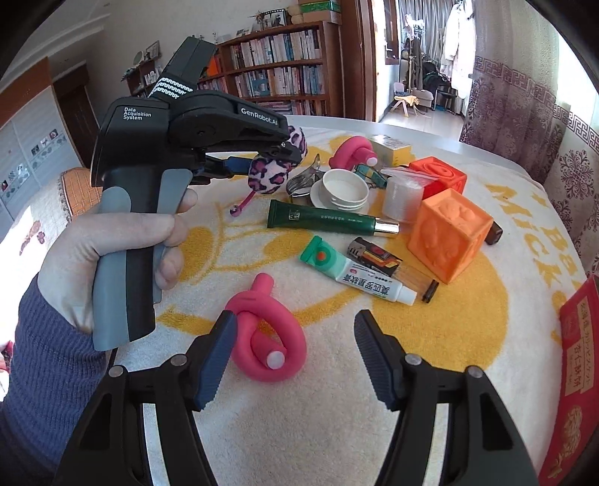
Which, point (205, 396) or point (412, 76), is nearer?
point (205, 396)

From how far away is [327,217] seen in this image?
20.8cm

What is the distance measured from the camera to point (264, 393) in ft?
0.406

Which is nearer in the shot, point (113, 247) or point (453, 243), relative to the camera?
point (113, 247)

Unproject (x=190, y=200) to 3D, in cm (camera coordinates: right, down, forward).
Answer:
(-7.0, -3.6, 14.1)

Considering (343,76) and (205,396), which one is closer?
(205,396)

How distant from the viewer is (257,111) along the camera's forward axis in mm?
124

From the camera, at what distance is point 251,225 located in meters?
0.237

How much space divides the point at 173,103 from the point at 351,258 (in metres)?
0.175

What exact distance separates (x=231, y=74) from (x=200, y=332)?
187.0 cm

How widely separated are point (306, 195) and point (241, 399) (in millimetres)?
201

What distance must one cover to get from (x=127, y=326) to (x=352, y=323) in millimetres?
144

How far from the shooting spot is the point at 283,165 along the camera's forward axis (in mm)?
203

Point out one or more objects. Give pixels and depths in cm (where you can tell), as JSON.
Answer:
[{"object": "red tin container", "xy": [577, 370]}, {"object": "lighter", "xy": [378, 258], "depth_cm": 17.8}, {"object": "knotted pink foam toy", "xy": [268, 329]}, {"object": "white-green tube", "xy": [356, 269], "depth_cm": 17.8}, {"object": "green tube", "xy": [322, 221], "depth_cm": 21.0}]

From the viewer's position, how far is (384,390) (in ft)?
0.215

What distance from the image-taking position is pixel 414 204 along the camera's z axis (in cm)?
19.2

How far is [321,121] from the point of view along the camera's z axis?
508 millimetres

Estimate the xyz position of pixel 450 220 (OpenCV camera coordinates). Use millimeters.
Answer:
(120, -27, 147)
